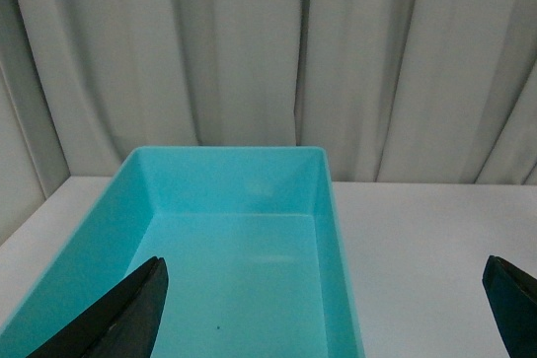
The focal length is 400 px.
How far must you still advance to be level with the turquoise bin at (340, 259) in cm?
16.3 centimetres from the fingertips.
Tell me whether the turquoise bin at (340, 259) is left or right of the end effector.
Right.
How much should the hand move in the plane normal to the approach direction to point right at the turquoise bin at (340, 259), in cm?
It's 3.6 centimetres to the right and 14.6 centimetres down in the gripper's frame.
